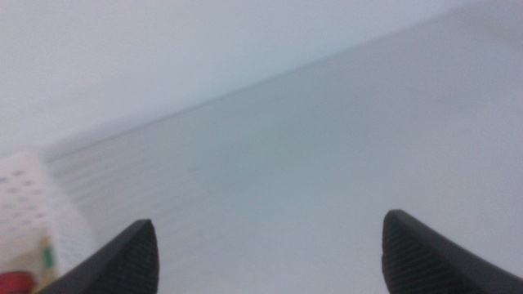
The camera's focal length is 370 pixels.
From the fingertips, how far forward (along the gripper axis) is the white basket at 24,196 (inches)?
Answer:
9.1 in.
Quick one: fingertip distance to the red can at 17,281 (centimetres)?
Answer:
35.7 cm.
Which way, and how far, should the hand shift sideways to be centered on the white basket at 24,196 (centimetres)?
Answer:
Left 24.1 cm.
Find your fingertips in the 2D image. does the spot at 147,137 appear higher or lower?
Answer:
Higher.
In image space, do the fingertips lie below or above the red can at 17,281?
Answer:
Above.
